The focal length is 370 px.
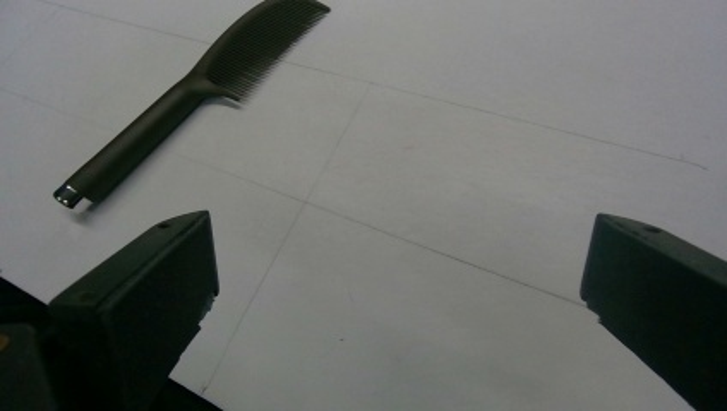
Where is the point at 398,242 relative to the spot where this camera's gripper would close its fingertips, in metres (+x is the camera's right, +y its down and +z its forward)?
(0.010, 0.013, 0.082)

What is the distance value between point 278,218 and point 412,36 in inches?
6.08

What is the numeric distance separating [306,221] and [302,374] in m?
0.077

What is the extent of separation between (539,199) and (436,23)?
14.5 centimetres

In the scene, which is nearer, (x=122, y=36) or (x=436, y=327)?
(x=436, y=327)

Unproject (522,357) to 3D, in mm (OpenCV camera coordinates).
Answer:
(71, 68, 164)

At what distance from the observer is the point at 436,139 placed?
0.218 meters

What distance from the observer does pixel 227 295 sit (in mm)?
195

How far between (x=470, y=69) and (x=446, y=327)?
160mm

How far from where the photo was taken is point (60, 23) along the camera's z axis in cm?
31.9

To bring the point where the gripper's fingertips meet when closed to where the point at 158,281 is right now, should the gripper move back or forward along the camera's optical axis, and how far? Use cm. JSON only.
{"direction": "back", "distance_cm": 4.4}

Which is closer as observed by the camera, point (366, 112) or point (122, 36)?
point (366, 112)

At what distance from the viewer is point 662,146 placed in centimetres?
19.7

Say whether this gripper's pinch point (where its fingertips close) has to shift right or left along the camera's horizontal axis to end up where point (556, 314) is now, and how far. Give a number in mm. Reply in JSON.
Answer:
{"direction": "right", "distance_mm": 80}

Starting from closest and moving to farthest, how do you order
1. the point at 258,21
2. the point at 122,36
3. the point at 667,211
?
1. the point at 667,211
2. the point at 258,21
3. the point at 122,36

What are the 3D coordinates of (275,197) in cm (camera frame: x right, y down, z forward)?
(-5.1, -0.4, 21.6)

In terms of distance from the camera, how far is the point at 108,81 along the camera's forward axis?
0.279 metres

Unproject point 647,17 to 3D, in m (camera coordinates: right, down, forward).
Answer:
(0.180, -0.119, 0.234)

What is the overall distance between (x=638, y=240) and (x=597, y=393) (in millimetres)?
115

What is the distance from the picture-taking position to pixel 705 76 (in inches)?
8.30

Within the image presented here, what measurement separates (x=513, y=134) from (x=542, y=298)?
0.093 metres

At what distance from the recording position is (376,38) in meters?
0.260

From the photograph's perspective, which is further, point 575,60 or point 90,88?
point 90,88

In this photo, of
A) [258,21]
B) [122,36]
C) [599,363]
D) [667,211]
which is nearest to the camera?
[599,363]

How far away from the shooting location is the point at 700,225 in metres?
0.177

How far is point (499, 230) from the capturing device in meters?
0.190

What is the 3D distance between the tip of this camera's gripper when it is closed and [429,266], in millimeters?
82
